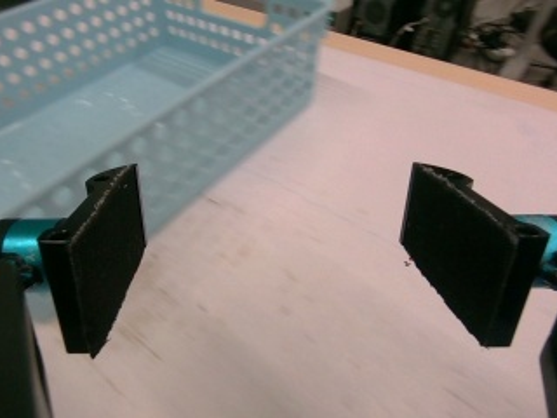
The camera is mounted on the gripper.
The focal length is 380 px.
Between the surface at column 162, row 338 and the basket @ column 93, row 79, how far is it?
29.0 cm
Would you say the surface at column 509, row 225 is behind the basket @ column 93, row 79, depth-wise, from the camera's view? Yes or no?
No
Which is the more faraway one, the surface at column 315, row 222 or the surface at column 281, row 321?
The surface at column 315, row 222
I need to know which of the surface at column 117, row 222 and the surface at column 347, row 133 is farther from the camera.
The surface at column 347, row 133
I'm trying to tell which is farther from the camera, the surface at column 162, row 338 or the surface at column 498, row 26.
The surface at column 498, row 26
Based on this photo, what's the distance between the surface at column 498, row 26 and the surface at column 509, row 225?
209.6 cm
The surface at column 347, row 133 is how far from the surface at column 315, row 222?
9.8 cm
